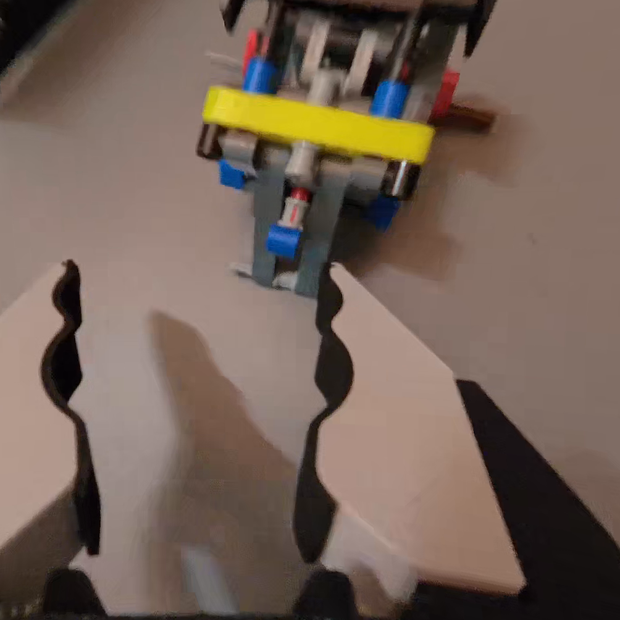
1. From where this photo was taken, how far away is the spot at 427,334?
The camera is 17.4cm from the spot at 427,334.
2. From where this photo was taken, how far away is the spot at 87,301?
The camera is 17.9cm from the spot at 87,301.
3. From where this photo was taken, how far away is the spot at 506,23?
The camera is 19.9cm from the spot at 506,23.
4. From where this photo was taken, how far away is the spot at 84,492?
The camera is 6.7cm from the spot at 84,492.
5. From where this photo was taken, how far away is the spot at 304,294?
The camera is 17.6cm from the spot at 304,294.
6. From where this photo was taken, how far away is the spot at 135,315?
The camera is 17.7cm from the spot at 135,315.
